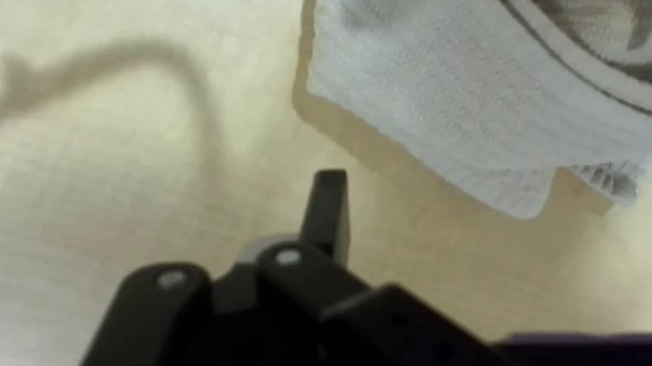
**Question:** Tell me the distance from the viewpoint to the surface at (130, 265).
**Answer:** Estimated at 26 cm.

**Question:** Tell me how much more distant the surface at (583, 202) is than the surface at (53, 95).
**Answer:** The surface at (583, 202) sits 7 cm further back.

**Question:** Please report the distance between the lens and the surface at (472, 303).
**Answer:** I'd say 30 cm.

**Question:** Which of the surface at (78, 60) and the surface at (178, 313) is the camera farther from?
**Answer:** The surface at (78, 60) sits farther back.

